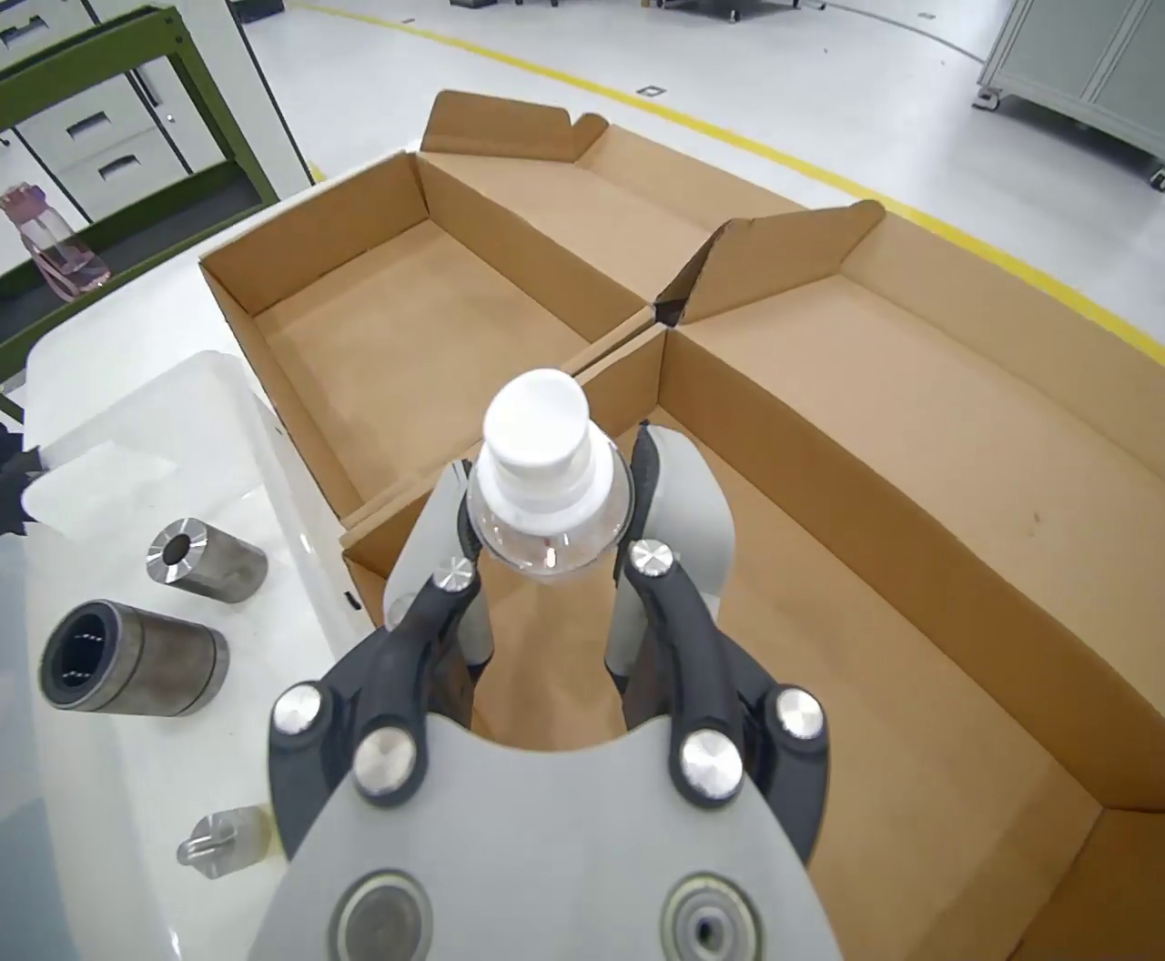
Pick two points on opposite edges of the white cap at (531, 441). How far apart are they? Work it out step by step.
Physical size: about 3.3 cm
Edge pixels: (503, 387), (576, 527)
Size in the image = sqrt((576 - 503)^2 + (527 - 387)^2) = 158 px
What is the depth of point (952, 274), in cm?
29.5
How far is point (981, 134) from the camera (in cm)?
147.9
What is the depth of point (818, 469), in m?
0.21
